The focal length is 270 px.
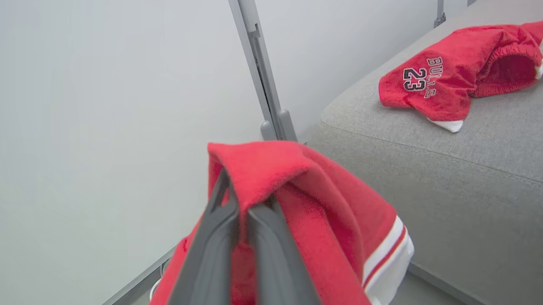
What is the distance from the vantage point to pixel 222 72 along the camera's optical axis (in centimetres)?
65.7

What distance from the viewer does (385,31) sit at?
1.09 m

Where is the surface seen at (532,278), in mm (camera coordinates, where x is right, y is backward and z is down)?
(306, -317, 148)

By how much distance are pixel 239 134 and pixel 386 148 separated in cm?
42.3

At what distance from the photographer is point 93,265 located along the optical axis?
56.3cm

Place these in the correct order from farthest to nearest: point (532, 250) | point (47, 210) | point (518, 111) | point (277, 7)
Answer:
1. point (277, 7)
2. point (47, 210)
3. point (518, 111)
4. point (532, 250)

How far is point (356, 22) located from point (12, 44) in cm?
95.8

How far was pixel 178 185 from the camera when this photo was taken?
65.7 cm

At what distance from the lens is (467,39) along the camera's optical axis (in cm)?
37.5

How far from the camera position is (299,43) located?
80.0cm

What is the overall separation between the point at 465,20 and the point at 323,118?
0.49m

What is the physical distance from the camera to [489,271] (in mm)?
356

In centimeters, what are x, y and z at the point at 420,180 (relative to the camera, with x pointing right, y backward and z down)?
(20.7, -38.3, 3.9)

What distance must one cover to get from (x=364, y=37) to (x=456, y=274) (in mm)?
859

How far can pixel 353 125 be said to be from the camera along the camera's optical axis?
475mm

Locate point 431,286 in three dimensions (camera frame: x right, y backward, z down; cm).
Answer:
(31.8, -54.3, 26.7)

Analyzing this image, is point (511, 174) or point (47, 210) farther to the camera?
point (47, 210)

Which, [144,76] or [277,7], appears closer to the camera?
[144,76]

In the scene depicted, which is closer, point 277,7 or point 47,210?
point 47,210

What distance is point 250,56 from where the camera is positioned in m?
0.70

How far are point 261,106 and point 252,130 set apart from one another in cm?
7.5

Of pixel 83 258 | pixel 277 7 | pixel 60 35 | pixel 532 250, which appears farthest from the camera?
pixel 277 7

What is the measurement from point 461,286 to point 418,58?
35.0cm
